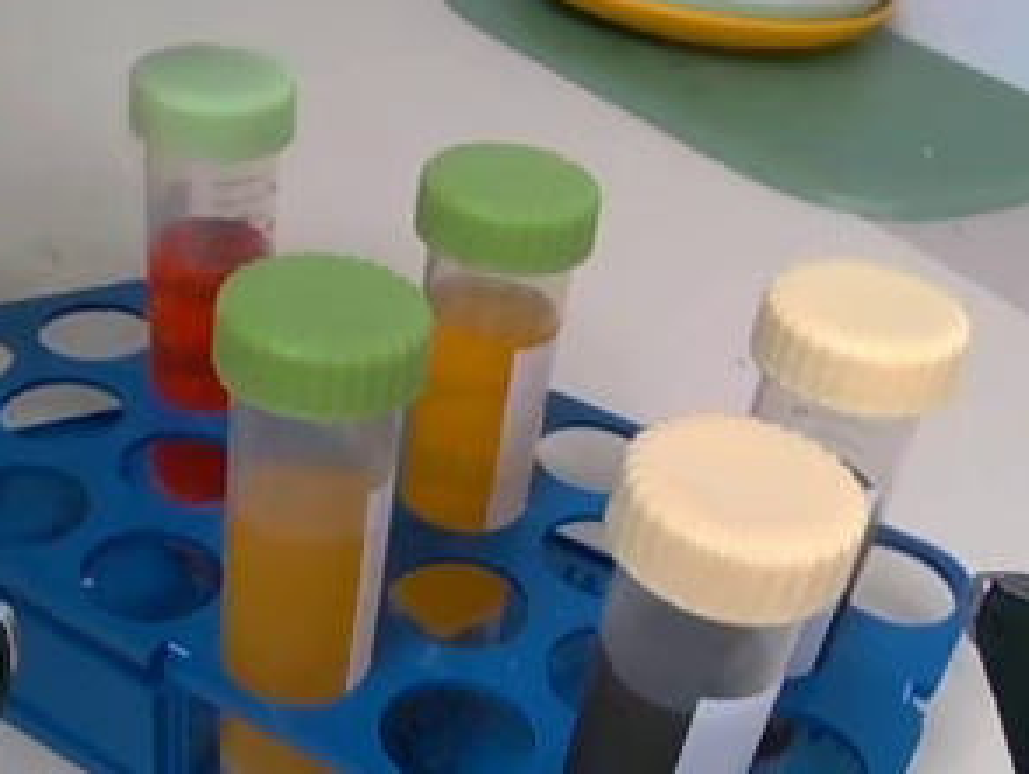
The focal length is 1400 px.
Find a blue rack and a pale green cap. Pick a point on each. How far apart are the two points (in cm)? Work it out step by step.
Blue rack: pixel (50, 516), depth: about 29.6 cm
Pale green cap: pixel (323, 337), depth: about 21.0 cm
Difference in the image plane: about 6.6 cm
Depth difference = 29.6 - 21.0 = 8.6 cm
Distance = sqrt(difference in the image plane^2 + depth difference^2) = sqrt(6.6^2 + 8.6^2) = 10.8 cm
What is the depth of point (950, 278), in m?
0.523
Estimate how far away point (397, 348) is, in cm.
21.2
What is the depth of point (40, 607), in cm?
27.0
